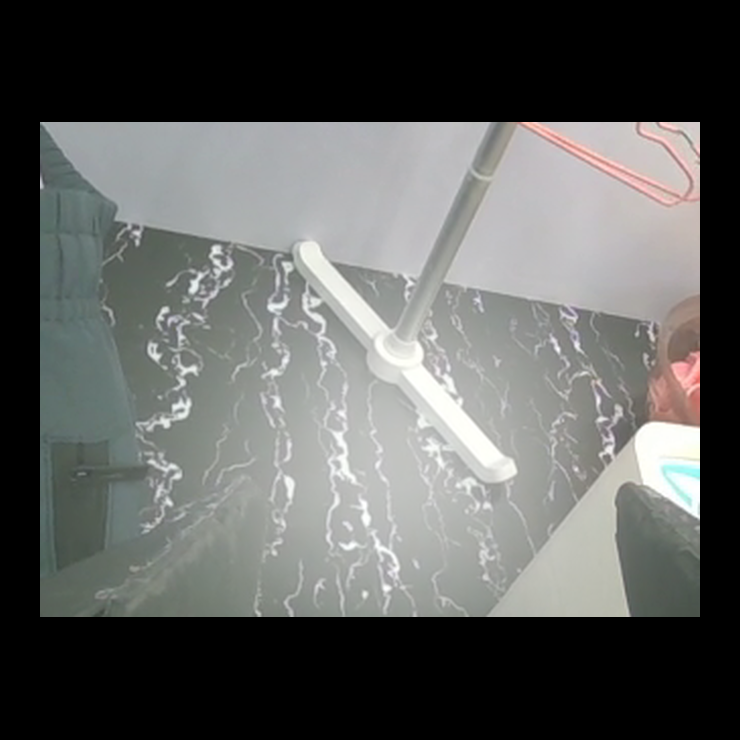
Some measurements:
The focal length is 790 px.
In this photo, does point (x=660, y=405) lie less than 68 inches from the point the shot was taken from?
yes
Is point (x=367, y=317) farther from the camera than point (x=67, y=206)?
yes
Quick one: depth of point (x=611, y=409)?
about 36.8 inches
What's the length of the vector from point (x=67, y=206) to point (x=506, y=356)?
about 29.7 inches
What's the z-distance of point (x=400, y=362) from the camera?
about 33.3 inches
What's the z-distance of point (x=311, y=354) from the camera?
about 33.7 inches
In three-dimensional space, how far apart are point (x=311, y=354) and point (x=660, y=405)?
about 15.5 inches
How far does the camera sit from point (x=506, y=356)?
about 37.3 inches
